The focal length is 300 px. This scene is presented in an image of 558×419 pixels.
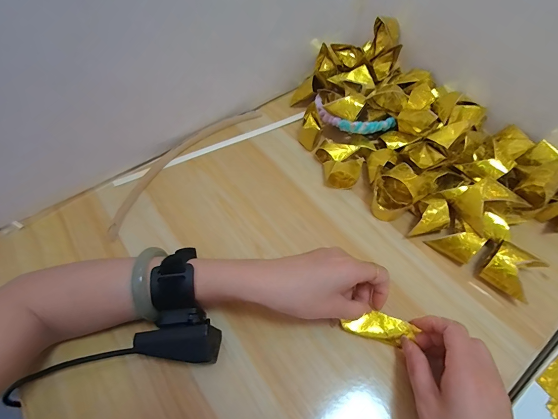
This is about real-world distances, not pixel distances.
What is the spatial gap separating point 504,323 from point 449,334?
0.11m

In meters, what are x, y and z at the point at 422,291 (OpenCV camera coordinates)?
(0.152, 0.087, 0.322)

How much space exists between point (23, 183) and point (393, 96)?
0.48 metres

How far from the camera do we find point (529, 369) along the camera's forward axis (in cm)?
28.0

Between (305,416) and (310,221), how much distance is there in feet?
0.64

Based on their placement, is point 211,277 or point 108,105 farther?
point 108,105

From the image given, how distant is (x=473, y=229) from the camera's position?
0.33 metres

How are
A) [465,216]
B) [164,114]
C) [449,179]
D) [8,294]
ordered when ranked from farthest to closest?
[164,114] > [449,179] > [465,216] > [8,294]

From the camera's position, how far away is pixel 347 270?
26.0cm

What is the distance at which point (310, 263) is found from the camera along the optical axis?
0.27 meters

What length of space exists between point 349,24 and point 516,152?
321mm

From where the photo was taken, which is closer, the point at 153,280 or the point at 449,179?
the point at 153,280

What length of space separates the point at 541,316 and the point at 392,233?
0.16 m

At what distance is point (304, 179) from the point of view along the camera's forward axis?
413 millimetres

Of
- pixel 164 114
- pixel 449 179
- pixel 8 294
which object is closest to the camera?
pixel 8 294

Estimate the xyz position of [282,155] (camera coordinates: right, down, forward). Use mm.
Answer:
(5, -79, 441)

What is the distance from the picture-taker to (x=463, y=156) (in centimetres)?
38.2

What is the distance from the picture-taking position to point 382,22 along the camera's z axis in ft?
1.42

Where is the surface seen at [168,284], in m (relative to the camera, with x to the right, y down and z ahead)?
(-0.093, 0.063, 0.255)

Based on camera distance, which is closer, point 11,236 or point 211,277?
point 211,277

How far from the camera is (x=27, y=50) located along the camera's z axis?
24.0 cm

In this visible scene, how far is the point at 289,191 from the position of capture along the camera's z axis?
15.71 inches

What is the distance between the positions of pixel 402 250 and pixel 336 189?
0.367ft
